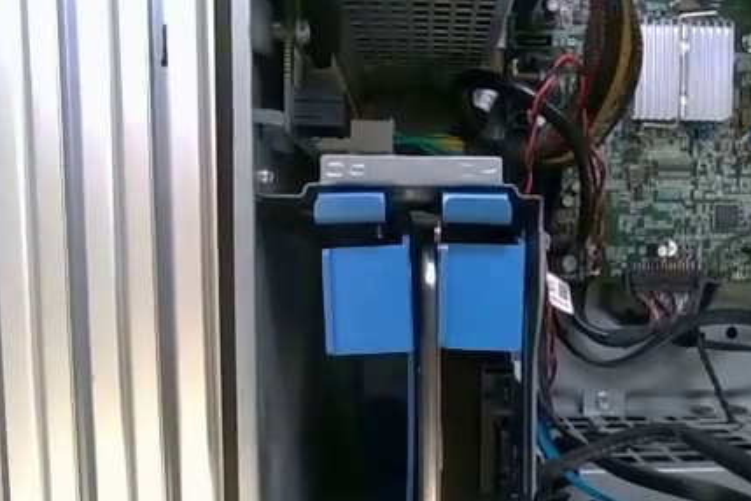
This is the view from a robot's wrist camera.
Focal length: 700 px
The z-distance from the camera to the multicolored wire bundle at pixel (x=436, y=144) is 24 centimetres.
